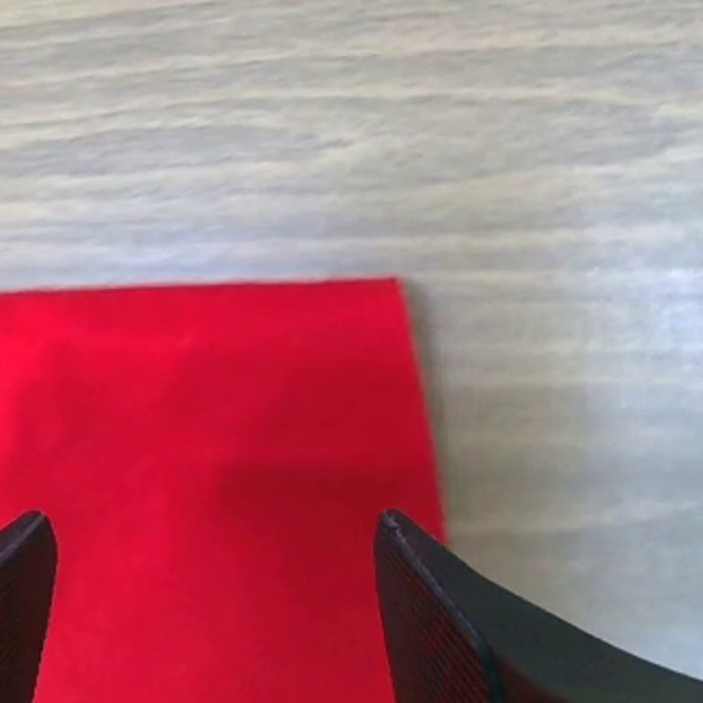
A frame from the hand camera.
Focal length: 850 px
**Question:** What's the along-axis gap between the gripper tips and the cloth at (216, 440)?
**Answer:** 1.5 inches forward.

